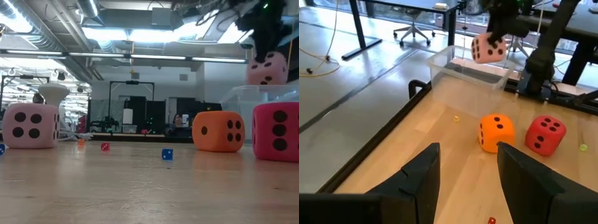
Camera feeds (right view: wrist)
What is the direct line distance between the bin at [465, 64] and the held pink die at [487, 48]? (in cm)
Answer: 22.4 cm
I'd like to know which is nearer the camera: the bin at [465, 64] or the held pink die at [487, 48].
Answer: The held pink die
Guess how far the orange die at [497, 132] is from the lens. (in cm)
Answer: 53.2 cm
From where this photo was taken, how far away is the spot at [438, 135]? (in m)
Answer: 0.613 m
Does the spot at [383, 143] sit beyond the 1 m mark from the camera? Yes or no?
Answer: No
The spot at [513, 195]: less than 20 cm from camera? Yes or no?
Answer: Yes
